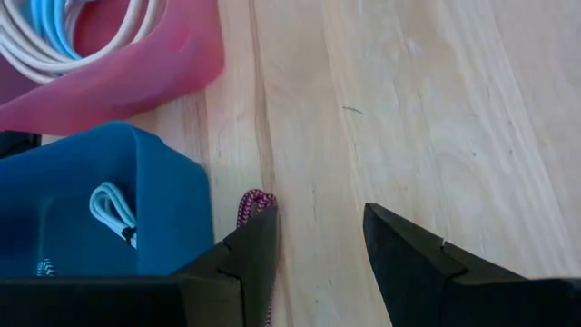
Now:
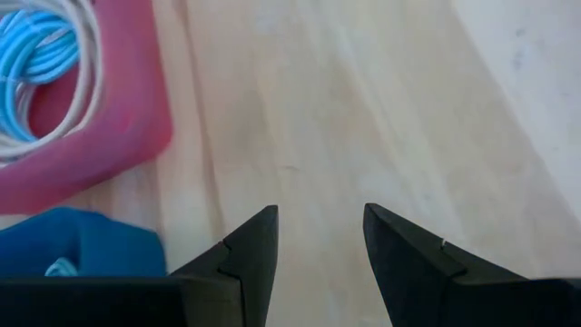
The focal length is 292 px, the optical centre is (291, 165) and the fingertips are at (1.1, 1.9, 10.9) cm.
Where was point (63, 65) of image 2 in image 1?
out of view
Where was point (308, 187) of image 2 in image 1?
[370, 131]
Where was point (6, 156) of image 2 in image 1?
[53, 71]
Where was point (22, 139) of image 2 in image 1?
[68, 56]
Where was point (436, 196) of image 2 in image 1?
[521, 151]
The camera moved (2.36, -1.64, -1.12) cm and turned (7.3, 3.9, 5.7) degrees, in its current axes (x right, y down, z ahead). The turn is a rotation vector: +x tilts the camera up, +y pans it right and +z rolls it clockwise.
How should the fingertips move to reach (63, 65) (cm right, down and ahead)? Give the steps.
In image 1: out of view, so can't triangulate
Depth by eye ≈ 23.9 cm
Right of the camera ≈ -19.0 cm
Down from the camera ≈ -8.3 cm
From the fingertips = (right, down, depth) - fingertips = (-19.0, -8.3, 23.9) - (1.1, 1.9, 10.9) = (-20.1, -10.2, 13.0) cm
Between the fingers? no
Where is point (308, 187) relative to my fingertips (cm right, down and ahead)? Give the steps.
In image 1: (370, 131)
Lens distortion: small
Corrected for the turn = (370, 131) rotated by (-7.3, -3.9, -5.7) degrees = (347, 162)
Parallax in x = 347 - 308 = 39 px
Pixels from centre = 347 - 291 = 56 px
Depth = (focal length × move right - pixels from centre × move ahead) / parallax = (292 × 2.36 - 56 × (-1.12)) / 39 = (689.12 - (-62.72)) / 39 = 751.84 / 39 = 19.3 cm
Right of the camera = (x - centre x) × depth / focal length = (308 - 291) × 19.3 / 292 = 1.1 cm
Down from the camera = (y - centre y) × depth / focal length = (187 - 165) × 19.3 / 292 = 1.5 cm
From the fingertips = (right, down, depth) - fingertips = (1.1, 1.5, 19.3) - (1.1, 1.9, 10.9) = (0.0, -0.4, 8.4) cm
Between the fingers? no
